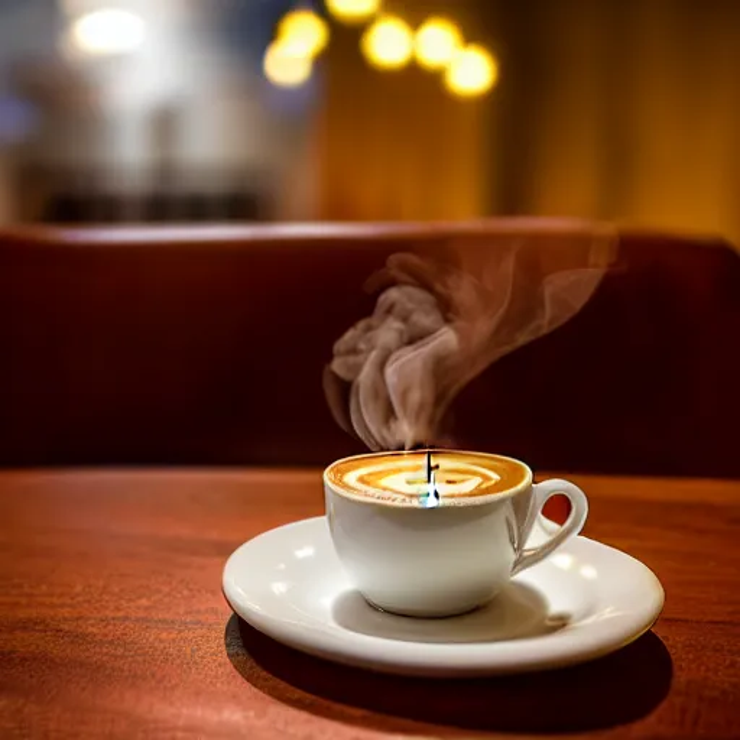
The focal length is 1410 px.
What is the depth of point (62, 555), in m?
0.650
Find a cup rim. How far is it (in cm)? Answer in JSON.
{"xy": [444, 500], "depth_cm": 54.1}
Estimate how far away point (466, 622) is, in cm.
54.4
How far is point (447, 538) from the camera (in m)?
0.533
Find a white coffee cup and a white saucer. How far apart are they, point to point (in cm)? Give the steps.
White coffee cup: pixel (442, 541), depth ≈ 53.3 cm
White saucer: pixel (467, 643), depth ≈ 51.1 cm
Offset across the image ≈ 3.5 cm
Depth offset = 53.3 - 51.1 = 2.2 cm
Total distance = √(offset across the image² + depth offset²) = √(3.5² + 2.2²) = 4.1 cm
